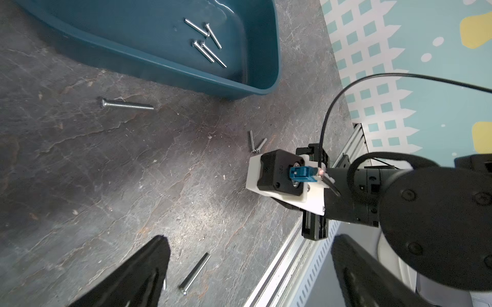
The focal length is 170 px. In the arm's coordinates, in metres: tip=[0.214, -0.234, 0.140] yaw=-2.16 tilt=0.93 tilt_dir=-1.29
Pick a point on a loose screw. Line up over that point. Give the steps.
Loose screw: at (195, 271)
Where the gripper would land: (173, 215)
Offset right in the picture ≈ 0.029 m
Offset up in the picture ≈ -0.060 m
Picture right, in the arm's axes = (cos(yaw), sin(yaw)) = (cos(-2.16), sin(-2.16)) = (-0.556, -0.831)
Picture up, in the arm's axes = (-sin(yaw), cos(yaw)) = (0.831, -0.556)
Move = offset right × picture right + offset up × picture up = 0.029 × (-0.556, -0.831) + (-0.060) × (0.831, -0.556) = (-0.066, 0.009) m
New position = tip + move = (0.214, -0.234) + (-0.066, 0.009) = (0.148, -0.225) m
Distance to move = √((-0.066)² + 0.009²) = 0.067 m
Lined up to begin with (within 0.02 m)? 0.067 ≥ 0.02, so no
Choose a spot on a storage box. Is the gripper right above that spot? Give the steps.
Storage box: at (170, 72)
Where the gripper would land: (173, 215)
Offset right in the picture ≈ -0.031 m
Offset up in the picture ≈ 0.118 m
Picture right, in the arm's axes = (cos(yaw), sin(yaw)) = (cos(-2.16), sin(-2.16)) = (-0.556, -0.831)
Picture up, in the arm's axes = (-sin(yaw), cos(yaw)) = (0.831, -0.556)
Move = offset right × picture right + offset up × picture up = -0.031 × (-0.556, -0.831) + 0.118 × (0.831, -0.556) = (0.115, -0.040) m
New position = tip + move = (0.214, -0.234) + (0.115, -0.040) = (0.329, -0.274) m
Distance to move = √(0.115² + (-0.040)²) = 0.122 m
Lined up (within 0.02 m)? 0.122 ≥ 0.02, so no
